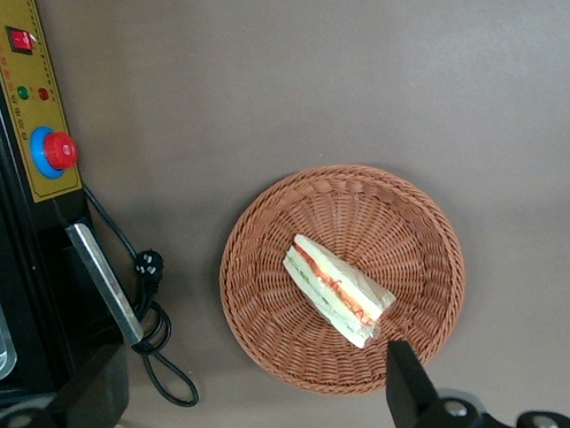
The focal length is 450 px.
Input: Tell me the distance from the viewpoint to point (x=160, y=403).
[A] 96.8 cm
[B] 143.7 cm
[C] 65.2 cm
Output: [C] 65.2 cm
Input: Depth estimate for point (x=565, y=84), please.
[A] 101.7 cm
[B] 401.3 cm
[C] 202.0 cm
[D] 51.2 cm
Output: [D] 51.2 cm
Input: At what distance from the camera does point (x=223, y=330) appear?
[A] 61.9 cm
[B] 100.2 cm
Output: [A] 61.9 cm
Input: Let me know whether point (x=306, y=203) is farther from the camera than 37 cm.
[A] No
[B] Yes
Output: [B] Yes
Input: Could you check if point (x=97, y=191) is closer to the camera than 40 cm?
[A] No
[B] Yes
Output: [A] No
